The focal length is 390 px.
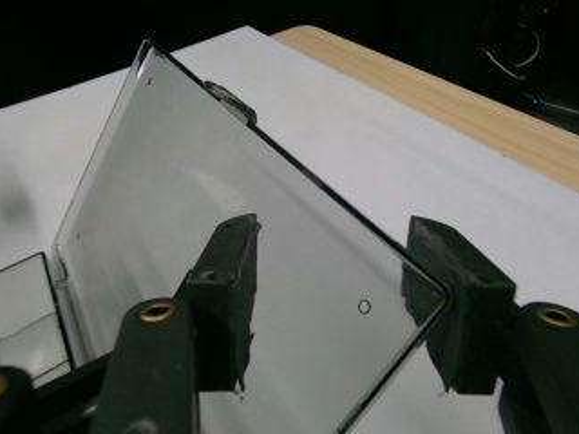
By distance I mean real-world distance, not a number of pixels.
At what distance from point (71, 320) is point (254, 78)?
33.0 cm

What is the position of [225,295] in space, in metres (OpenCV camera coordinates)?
(-0.011, 0.014, 0.071)

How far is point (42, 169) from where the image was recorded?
1.167 feet

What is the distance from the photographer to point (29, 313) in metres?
0.232

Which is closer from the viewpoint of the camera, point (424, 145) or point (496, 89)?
point (424, 145)

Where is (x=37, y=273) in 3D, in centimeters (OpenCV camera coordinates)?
(-14.0, 3.2, 21.8)

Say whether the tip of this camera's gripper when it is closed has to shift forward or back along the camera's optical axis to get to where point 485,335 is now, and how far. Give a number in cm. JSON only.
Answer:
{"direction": "back", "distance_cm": 4.0}

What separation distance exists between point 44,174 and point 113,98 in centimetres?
13.3

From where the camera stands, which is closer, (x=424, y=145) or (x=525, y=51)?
(x=424, y=145)

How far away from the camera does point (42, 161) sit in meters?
0.366

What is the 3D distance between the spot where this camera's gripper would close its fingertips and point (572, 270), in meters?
0.193

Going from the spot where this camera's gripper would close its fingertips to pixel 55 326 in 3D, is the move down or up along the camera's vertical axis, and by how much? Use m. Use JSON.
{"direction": "down", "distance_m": 0.059}

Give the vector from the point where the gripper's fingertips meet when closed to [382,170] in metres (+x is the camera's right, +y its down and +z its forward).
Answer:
(0.063, -0.042, 0.192)

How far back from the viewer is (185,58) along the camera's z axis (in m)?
0.495

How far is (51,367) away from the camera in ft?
0.702

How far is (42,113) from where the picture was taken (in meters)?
0.435

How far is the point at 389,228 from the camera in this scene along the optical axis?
0.262 meters

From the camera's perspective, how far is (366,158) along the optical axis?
1.040 feet

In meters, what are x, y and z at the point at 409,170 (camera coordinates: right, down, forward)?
(0.092, -0.035, 0.301)

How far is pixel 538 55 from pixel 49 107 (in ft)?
5.215

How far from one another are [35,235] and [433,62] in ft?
4.507

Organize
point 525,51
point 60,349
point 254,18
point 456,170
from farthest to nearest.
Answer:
point 525,51
point 254,18
point 456,170
point 60,349

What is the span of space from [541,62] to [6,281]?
1.738 meters

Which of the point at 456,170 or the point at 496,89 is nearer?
the point at 456,170

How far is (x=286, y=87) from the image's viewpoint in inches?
16.29

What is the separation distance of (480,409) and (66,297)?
0.668 feet

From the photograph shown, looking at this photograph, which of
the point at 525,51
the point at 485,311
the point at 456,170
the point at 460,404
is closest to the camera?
the point at 485,311
